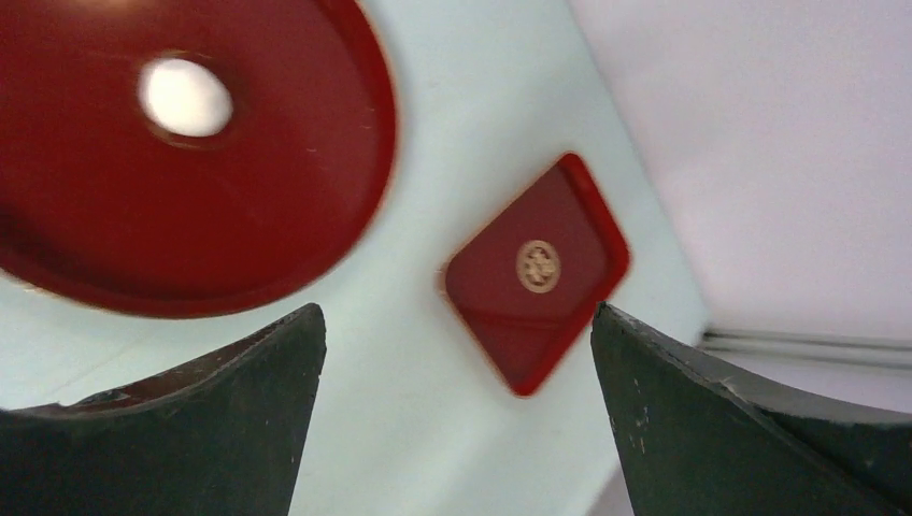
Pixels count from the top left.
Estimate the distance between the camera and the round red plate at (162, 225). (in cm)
30.7 centimetres
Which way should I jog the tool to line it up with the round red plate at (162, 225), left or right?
left
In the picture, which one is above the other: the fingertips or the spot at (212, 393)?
the fingertips
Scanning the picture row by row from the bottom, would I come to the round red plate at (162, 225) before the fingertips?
no
